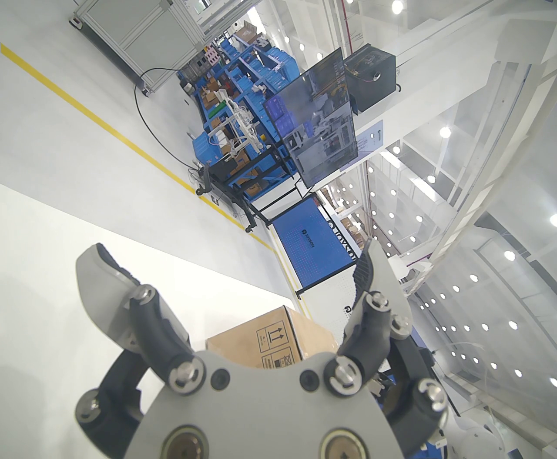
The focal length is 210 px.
camera to the point at (x=488, y=256) distance pls
~14.4 ft.

How far is the point at (x=83, y=26) from where the picture was taken?
~5.8 ft.

Hey, which is nearer the camera, the point at (x=58, y=407) or the point at (x=236, y=107)?
The point at (x=58, y=407).

I'd like the distance from the camera to the point at (x=178, y=151).
~7.8 ft.

Does the point at (x=133, y=167) lie beyond 10 ft of the camera?
No.

I want to know how far the point at (x=448, y=325) is from the camera.
~19.2 ft.

